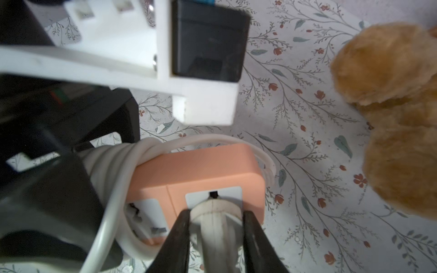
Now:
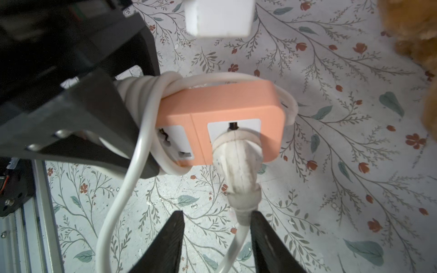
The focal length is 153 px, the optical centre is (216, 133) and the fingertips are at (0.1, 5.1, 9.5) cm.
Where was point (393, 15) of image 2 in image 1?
[341, 83]
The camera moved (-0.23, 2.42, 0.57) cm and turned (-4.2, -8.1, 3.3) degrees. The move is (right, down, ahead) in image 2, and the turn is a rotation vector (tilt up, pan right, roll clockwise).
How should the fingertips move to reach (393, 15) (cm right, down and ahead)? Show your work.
In image 1: (341, 83)
Lens distortion: small, but non-square pixels can throw off triangulation
Depth ≈ 12.0 cm
Right of the camera ≈ 14.0 cm
Down from the camera ≈ -8.7 cm
Offset = (right, down, depth) - fingertips = (14.0, -8.7, 12.0) - (0.1, 5.1, 9.5) = (13.9, -13.8, 2.5) cm
Would closing now pinch that exact spot? no
